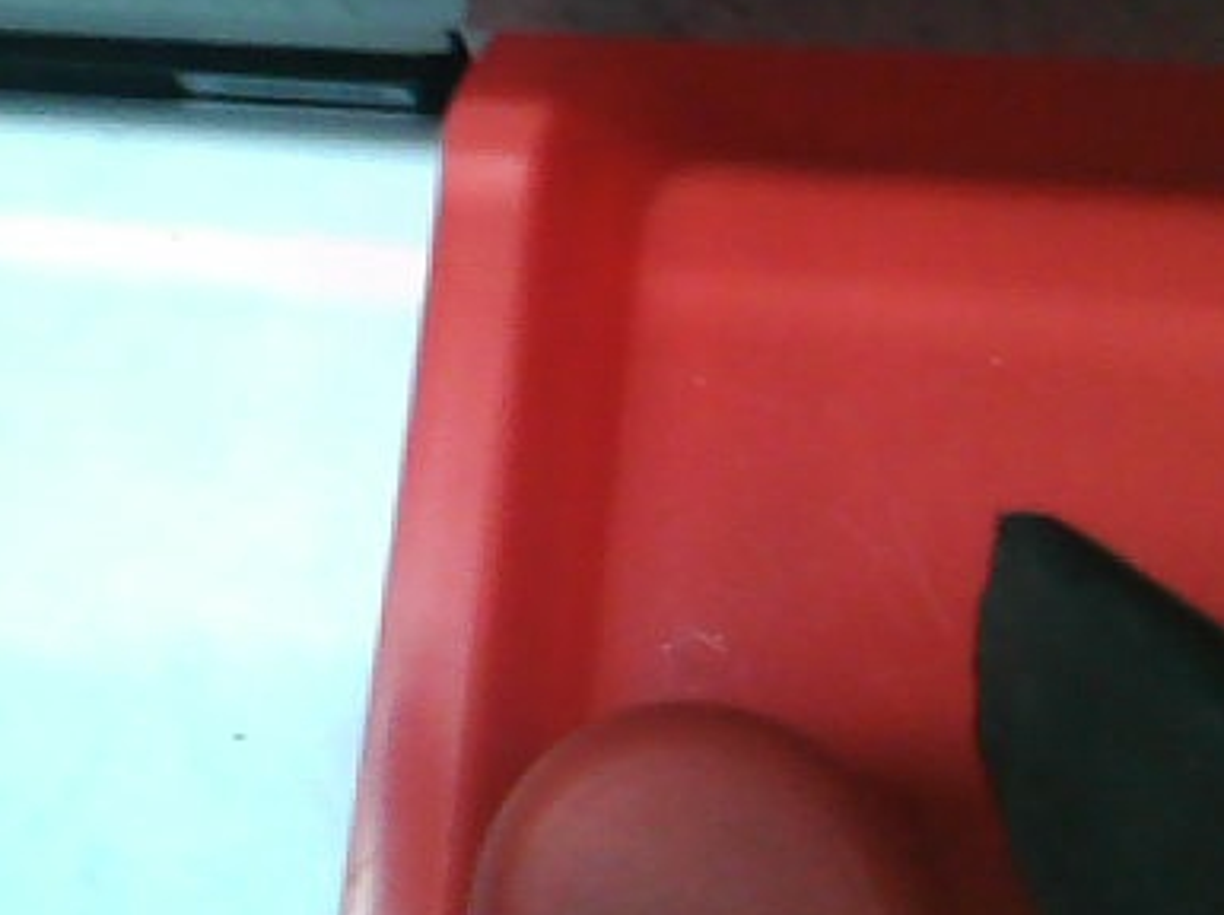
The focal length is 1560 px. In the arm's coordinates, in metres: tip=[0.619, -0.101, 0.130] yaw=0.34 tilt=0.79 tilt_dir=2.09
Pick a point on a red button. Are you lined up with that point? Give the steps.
Red button: pixel (707, 878)
Going straight down, the gripper lands at: (533, 704)
Offset right in the picture ~ 0.014 m
Offset up in the picture ~ -0.014 m
Picture right, in the arm's axes = (cos(yaw), sin(yaw)) = (cos(0.34), sin(0.34)) = (0.943, 0.333)
Picture up, in the arm's axes = (-sin(yaw), cos(yaw)) = (-0.333, 0.943)
Move = offset right * picture right + offset up * picture up = 0.014 * (0.943, 0.333) + (-0.014) * (-0.333, 0.943) = (0.018, -0.009) m
Target = tip + move = (0.619, -0.101) + (0.018, -0.009) = (0.637, -0.110) m
Distance to move = sqrt(0.018**2 + (-0.009)**2) = 0.02012 m
Lined up (within 0.02 m)? 0.02012 >= 0.02, so no
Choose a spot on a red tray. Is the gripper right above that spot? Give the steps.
Red tray: pixel (929, 300)
Going straight down, the gripper lands at: (533, 704)
Offset right in the picture ~ 0.047 m
Offset up in the picture ~ 0.062 m
Picture right, in the arm's axes = (cos(yaw), sin(yaw)) = (cos(0.34), sin(0.34)) = (0.943, 0.333)
Picture up, in the arm's axes = (-sin(yaw), cos(yaw)) = (-0.333, 0.943)
Move = offset right * picture right + offset up * picture up = 0.047 * (0.943, 0.333) + 0.062 * (-0.333, 0.943) = (0.024, 0.074) m
Target = tip + move = (0.619, -0.101) + (0.024, 0.074) = (0.643, -0.027) m
Distance to move = sqrt(0.024**2 + 0.074**2) = 0.078 m
Lined up (within 0.02 m)? 0.078 >= 0.02, so no
